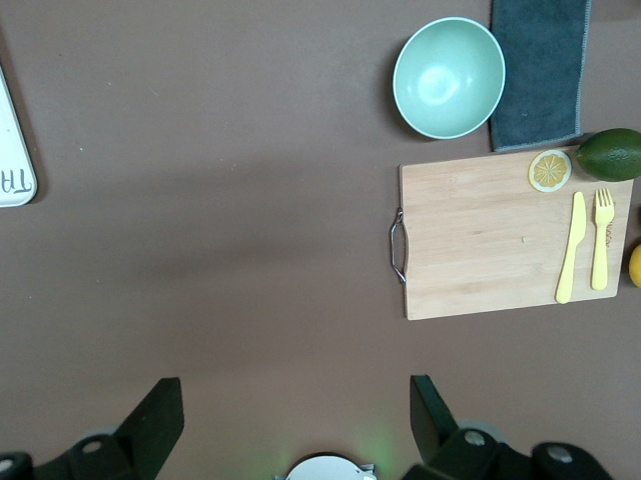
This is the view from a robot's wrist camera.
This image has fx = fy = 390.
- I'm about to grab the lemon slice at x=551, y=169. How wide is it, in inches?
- Something like 2.3 in.
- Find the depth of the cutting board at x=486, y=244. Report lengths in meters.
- Somewhere near 0.560 m.
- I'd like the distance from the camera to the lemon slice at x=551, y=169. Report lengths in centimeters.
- Around 52.7 cm.
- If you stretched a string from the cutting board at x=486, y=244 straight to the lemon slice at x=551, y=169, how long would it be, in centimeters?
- 13.3 cm
